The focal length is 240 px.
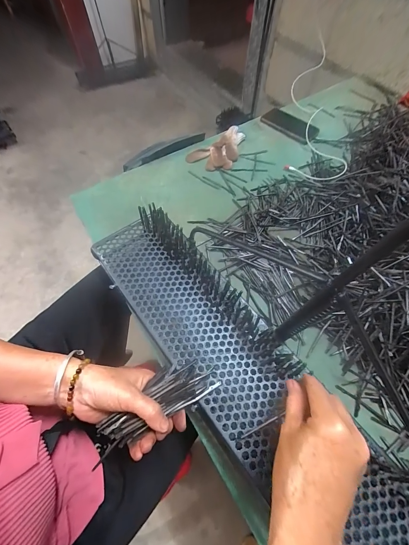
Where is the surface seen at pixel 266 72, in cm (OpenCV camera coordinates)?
(30.0, -96.4, 114.6)

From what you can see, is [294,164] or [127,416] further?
[294,164]

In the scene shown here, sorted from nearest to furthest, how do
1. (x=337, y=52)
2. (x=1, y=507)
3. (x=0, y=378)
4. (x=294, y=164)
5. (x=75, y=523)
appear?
(x=1, y=507), (x=0, y=378), (x=75, y=523), (x=294, y=164), (x=337, y=52)

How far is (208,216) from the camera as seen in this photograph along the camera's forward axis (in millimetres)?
533

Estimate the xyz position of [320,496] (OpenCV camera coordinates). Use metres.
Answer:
(0.084, 0.163, 0.173)

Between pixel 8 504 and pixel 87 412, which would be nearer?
pixel 8 504

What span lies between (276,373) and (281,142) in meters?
0.63

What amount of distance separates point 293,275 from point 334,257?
3.40 inches

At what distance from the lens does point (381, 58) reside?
2.554 feet

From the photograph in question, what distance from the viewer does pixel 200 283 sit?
379 mm

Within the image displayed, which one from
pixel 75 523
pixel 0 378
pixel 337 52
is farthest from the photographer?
pixel 337 52

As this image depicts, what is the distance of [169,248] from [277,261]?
0.745 ft

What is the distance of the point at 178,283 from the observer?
1.245 feet

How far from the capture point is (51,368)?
27.1 cm

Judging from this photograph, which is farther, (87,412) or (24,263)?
(24,263)

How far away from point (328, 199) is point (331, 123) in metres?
0.33

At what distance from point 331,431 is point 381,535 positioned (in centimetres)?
18.2

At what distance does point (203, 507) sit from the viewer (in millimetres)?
778

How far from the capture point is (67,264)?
1.16 m

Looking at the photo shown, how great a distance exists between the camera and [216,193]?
22.74 inches

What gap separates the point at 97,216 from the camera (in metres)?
0.53

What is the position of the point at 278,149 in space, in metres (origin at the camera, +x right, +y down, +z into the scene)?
(0.207, -0.345, 0.665)

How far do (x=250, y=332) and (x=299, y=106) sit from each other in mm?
770
